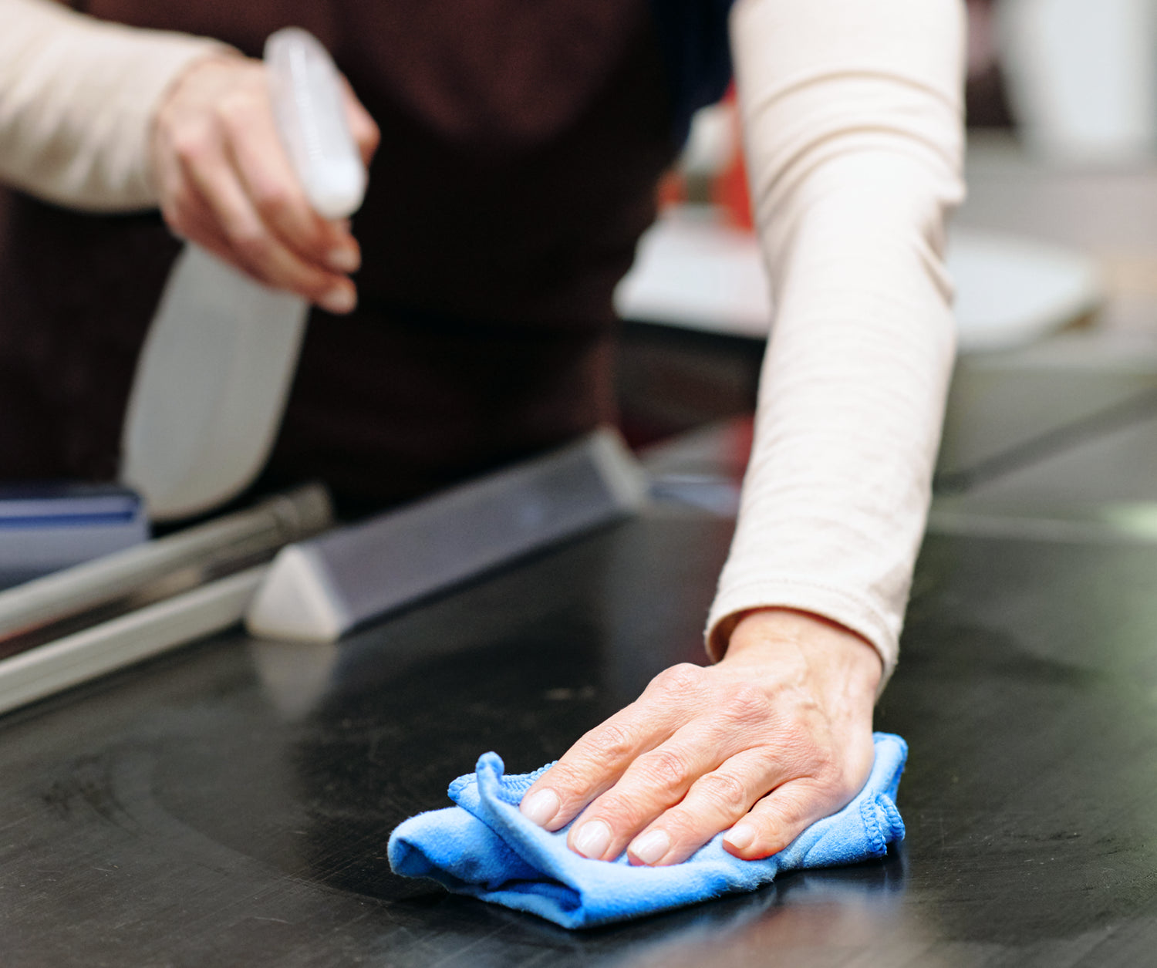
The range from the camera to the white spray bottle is 46.8 inches.
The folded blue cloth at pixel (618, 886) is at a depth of 32.2 inches.
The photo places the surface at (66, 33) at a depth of 44.8 inches.
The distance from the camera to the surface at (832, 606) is 36.1 inches.
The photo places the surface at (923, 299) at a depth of 39.2 inches.
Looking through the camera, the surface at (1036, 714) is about 39.1 inches away.
